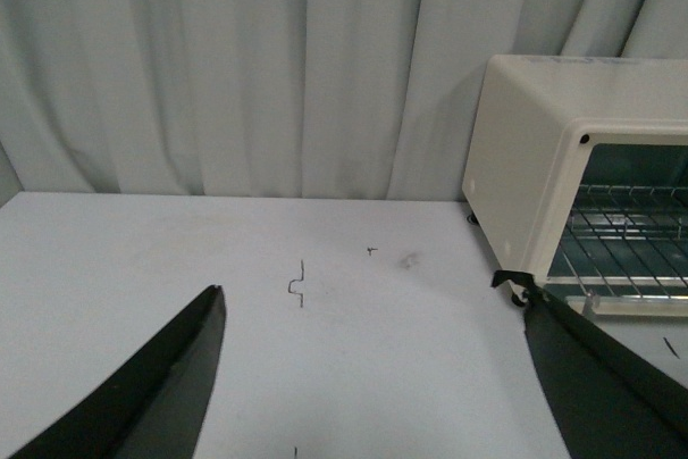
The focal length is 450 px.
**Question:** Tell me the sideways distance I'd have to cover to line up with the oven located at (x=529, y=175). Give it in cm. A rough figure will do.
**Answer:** Right 17 cm

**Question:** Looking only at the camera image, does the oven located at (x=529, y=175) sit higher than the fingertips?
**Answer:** Yes

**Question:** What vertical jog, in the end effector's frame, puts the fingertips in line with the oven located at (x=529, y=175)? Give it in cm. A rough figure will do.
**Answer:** Down 11 cm

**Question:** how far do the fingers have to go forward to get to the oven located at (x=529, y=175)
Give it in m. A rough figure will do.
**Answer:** About 0.27 m

